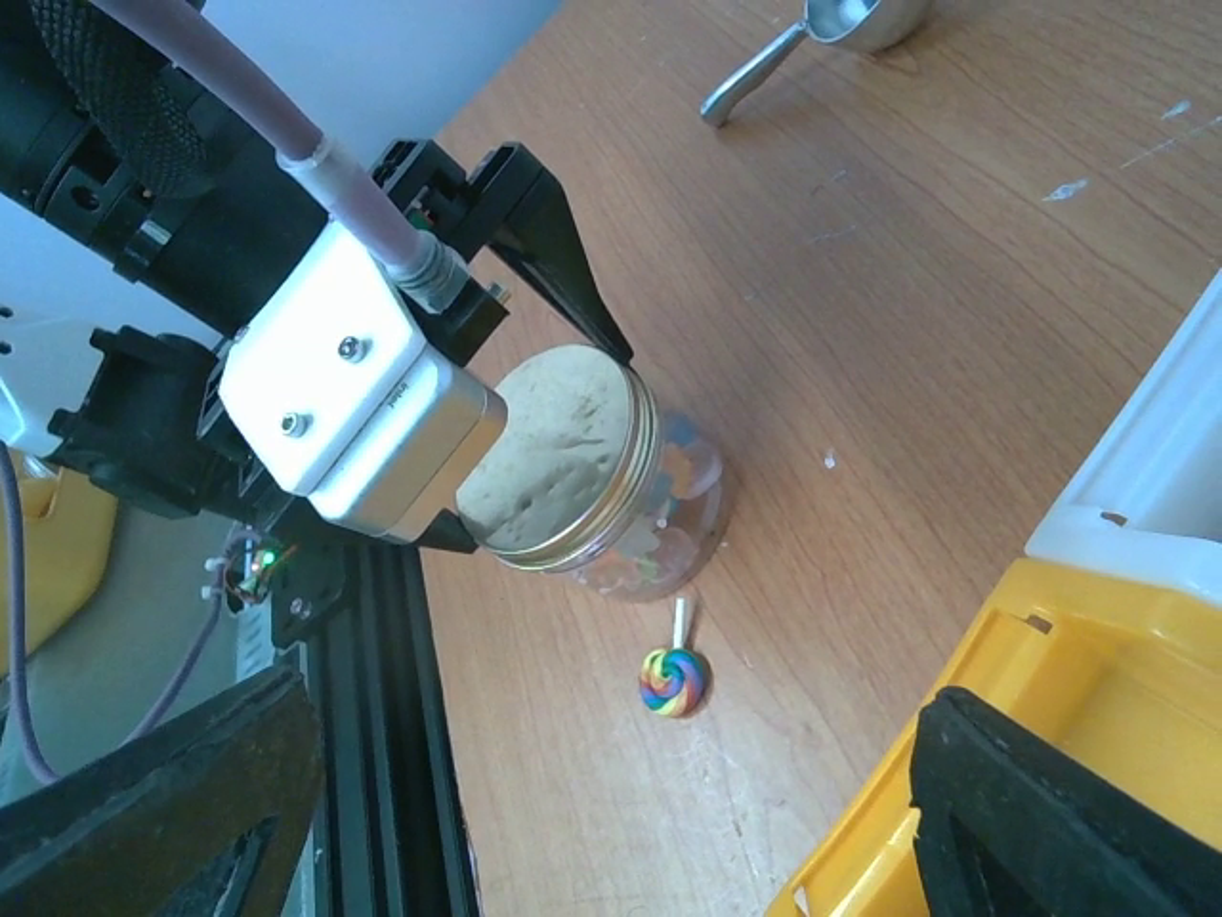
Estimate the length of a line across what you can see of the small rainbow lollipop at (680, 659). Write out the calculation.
True size ~ 2.0 cm
Edge pixels: (657, 648), (707, 673)
Apparent size = sqrt((707 - 657)**2 + (673 - 648)**2) = 56 px
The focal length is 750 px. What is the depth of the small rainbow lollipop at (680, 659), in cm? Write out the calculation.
Depth = focal length * true size / apparent size = 750 * 2.0 / 56 = 26.8 cm
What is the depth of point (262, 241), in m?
0.189
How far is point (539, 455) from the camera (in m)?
0.263
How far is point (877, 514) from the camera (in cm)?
25.2
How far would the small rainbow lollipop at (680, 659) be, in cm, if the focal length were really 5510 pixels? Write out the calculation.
Depth = focal length * true size / apparent size = 5510 * 2.0 / 56 = 196.8 cm
